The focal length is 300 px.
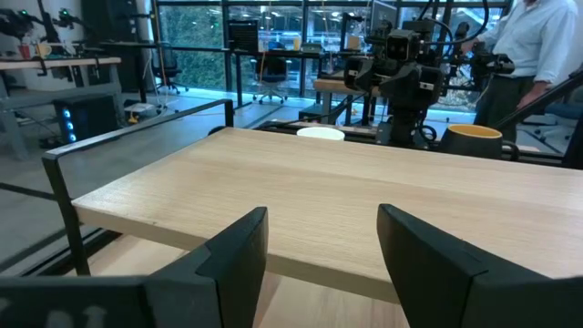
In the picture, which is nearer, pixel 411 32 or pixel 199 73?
pixel 411 32

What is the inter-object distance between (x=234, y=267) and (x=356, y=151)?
24.3 centimetres

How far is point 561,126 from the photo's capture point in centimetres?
406.8

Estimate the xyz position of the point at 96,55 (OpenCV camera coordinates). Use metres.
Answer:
(-2.097, -1.186, 3.086)

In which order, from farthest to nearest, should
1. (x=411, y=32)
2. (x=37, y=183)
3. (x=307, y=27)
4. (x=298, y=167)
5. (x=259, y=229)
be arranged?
(x=307, y=27), (x=37, y=183), (x=411, y=32), (x=298, y=167), (x=259, y=229)

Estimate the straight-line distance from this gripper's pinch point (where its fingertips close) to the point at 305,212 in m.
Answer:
0.07

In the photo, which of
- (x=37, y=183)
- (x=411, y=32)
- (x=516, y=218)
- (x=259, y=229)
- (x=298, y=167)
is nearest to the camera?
(x=259, y=229)

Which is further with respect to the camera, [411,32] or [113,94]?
[113,94]

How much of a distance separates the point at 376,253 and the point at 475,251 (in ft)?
0.28

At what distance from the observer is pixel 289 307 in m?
0.30

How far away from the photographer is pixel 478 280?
56 mm

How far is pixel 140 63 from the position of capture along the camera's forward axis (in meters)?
3.37

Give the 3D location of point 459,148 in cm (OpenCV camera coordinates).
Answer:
(29.1, -3.2, 51.7)

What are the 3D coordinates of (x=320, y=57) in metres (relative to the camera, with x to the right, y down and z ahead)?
(0.282, -1.203, 3.237)

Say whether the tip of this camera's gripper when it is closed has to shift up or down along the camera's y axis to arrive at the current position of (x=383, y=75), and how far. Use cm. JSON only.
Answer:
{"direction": "up", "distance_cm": 19.5}

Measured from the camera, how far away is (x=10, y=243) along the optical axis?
175.2cm

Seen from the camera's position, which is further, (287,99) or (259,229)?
(287,99)

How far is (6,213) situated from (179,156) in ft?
8.58

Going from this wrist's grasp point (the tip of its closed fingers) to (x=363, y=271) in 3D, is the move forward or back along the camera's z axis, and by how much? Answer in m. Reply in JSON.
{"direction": "forward", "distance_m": 0.029}

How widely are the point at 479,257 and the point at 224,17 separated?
175.30 inches

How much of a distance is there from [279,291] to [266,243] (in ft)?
0.80

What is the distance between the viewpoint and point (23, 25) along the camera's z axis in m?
2.64

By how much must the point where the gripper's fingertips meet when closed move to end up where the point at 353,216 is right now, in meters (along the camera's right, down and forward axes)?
(0.026, 0.011, 0.072)

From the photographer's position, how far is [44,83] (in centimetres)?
321.2

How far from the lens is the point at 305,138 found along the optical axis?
32.9 centimetres

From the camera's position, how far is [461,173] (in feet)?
0.83

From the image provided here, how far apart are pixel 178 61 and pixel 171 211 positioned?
4.54 meters
